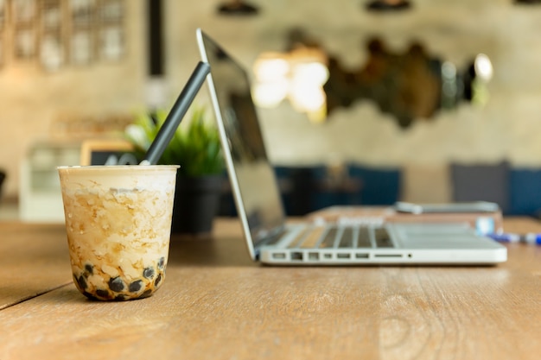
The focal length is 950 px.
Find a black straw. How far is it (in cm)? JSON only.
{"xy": [176, 114], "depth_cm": 75.6}
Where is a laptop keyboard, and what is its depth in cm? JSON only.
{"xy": [342, 237], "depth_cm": 97.0}
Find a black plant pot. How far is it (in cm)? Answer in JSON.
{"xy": [195, 204], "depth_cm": 117.0}
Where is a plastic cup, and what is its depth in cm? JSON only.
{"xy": [118, 227], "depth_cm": 69.7}
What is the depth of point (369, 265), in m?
0.871
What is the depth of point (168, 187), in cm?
72.0
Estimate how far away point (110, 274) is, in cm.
70.1
